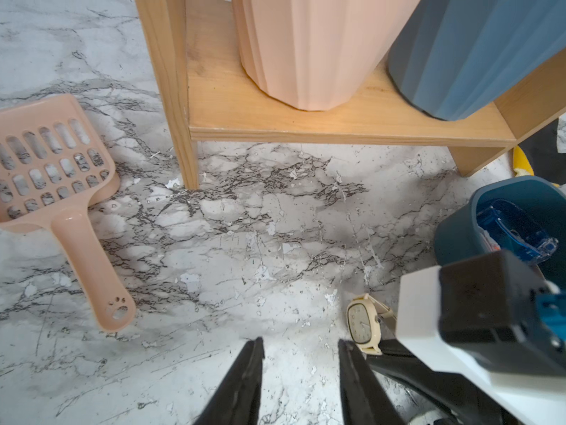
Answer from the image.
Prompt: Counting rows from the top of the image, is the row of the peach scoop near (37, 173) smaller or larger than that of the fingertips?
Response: The row number is smaller for the peach scoop near (37, 173).

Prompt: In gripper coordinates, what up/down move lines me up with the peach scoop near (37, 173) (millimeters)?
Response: The up/down move of the end effector in its own frame that lines it up with the peach scoop near (37, 173) is 30 mm up.

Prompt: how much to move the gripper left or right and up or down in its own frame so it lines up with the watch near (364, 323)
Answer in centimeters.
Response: The sideways and vertical offset from the gripper's axis to the watch near (364, 323) is 5.2 cm to the right and 6.8 cm down.

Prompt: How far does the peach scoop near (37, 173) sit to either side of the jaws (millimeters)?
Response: The sideways correction needed to align the end effector with the peach scoop near (37, 173) is 213 mm to the left.

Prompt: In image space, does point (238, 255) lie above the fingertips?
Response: Yes.

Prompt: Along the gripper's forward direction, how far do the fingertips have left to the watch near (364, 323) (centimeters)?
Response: Moving straight along its axis, the tool tip reaches the level of the watch near (364, 323) after 7.0 cm.

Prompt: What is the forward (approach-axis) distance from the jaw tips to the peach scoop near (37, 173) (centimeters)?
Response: In the pointing direction, the distance still to close between the jaws and the peach scoop near (37, 173) is 12.5 cm.

